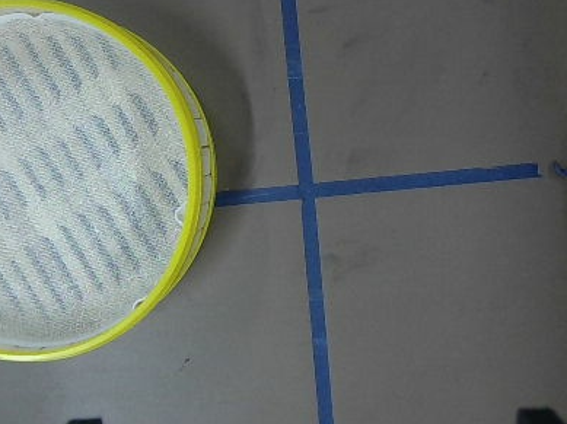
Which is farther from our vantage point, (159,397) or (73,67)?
(159,397)

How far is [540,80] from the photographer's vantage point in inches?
17.57

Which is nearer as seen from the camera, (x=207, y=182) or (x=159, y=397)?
(x=207, y=182)

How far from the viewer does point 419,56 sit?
44.6 centimetres

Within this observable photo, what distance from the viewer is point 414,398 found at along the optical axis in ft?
1.546

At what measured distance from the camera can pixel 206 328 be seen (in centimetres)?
46.8

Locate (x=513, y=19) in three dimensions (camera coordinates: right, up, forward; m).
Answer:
(0.151, 0.127, 0.442)

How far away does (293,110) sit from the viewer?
0.451 m

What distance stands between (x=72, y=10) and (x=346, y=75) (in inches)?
7.06

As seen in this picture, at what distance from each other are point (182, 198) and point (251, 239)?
0.058 m

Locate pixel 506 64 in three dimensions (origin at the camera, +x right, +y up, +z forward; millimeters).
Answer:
(147, 97, 445)

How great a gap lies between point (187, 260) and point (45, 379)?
0.488ft

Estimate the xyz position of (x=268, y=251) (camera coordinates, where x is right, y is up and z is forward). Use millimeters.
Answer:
(-10, -27, 462)

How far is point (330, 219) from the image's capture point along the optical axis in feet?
1.504

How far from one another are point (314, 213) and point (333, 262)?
0.036 metres

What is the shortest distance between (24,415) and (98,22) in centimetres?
28.4

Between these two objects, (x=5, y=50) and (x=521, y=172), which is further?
(x=521, y=172)

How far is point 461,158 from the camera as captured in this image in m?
0.453

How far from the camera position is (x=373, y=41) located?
1.460 feet

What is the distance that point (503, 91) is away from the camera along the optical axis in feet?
1.468

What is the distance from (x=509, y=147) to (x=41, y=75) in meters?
0.310
